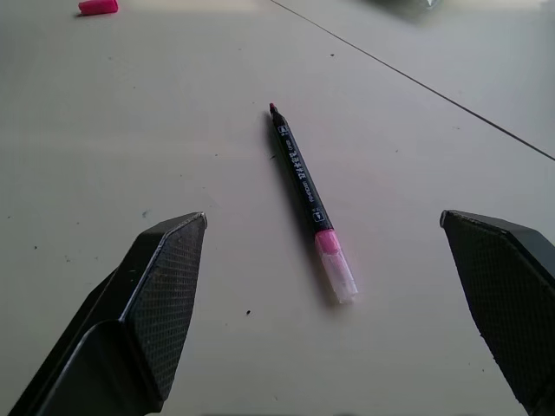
the spot at pixel (151, 335) vs the marker at (304, 185) nearer camera:
spot at pixel (151, 335)
distance from the spot at pixel (297, 252) to the marker at (304, 185) (cm):
3.8
the spot at pixel (516, 390) distance to camera (cm):
6.9
depth gap the spot at pixel (290, 245) vs the spot at pixel (166, 378) (cm):
9.8
